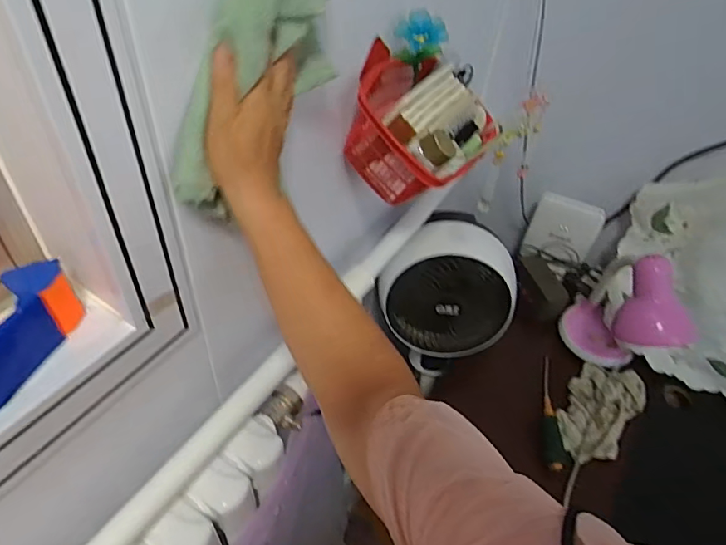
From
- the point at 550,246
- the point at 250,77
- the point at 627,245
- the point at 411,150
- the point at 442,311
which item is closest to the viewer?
the point at 250,77

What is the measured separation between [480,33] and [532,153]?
259 mm

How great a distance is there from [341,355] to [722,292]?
2.640 ft

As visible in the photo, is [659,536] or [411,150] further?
[659,536]

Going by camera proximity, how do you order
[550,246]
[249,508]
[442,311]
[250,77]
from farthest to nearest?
1. [550,246]
2. [442,311]
3. [249,508]
4. [250,77]

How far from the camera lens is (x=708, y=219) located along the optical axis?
872 mm

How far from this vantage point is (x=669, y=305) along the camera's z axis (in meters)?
0.75

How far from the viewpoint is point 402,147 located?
1.832 feet

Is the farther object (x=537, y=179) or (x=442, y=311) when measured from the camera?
(x=537, y=179)

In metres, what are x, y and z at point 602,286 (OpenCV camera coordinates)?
(0.490, 0.028, 1.032)

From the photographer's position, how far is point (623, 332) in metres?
0.83

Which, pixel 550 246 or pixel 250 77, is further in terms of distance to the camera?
pixel 550 246

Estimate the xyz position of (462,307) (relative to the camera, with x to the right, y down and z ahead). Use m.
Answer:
(0.176, 0.063, 0.895)

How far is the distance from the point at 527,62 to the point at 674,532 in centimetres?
100.2

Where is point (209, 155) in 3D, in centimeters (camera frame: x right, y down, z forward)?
(-12.4, -9.4, 40.7)

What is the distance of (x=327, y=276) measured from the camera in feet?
1.43

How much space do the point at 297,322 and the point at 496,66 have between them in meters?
0.79

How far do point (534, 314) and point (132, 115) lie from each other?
2.722ft

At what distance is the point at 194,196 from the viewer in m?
0.41

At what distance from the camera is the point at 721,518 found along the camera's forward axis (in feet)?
3.26

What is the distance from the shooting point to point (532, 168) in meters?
1.03

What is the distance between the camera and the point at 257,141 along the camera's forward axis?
40.9 centimetres

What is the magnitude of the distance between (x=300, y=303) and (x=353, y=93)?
299 mm
